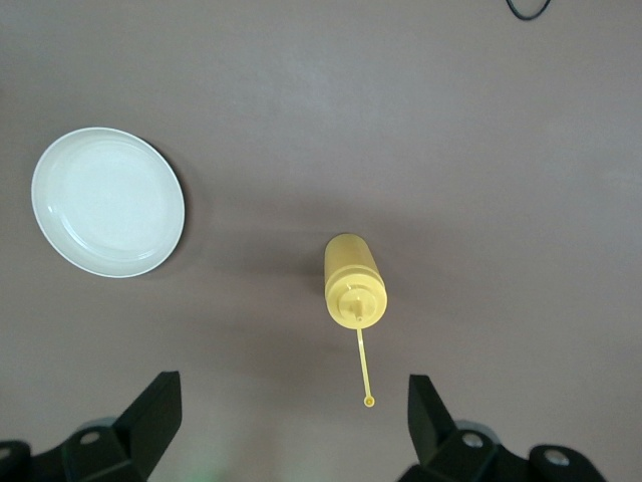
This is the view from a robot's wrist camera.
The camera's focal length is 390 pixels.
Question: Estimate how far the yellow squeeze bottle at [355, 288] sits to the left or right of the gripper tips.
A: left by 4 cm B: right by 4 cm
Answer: B

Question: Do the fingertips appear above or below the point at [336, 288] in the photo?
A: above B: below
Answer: B

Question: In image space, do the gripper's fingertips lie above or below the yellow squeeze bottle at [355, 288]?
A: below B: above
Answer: A

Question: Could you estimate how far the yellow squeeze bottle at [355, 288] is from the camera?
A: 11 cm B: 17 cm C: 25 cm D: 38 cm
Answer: D

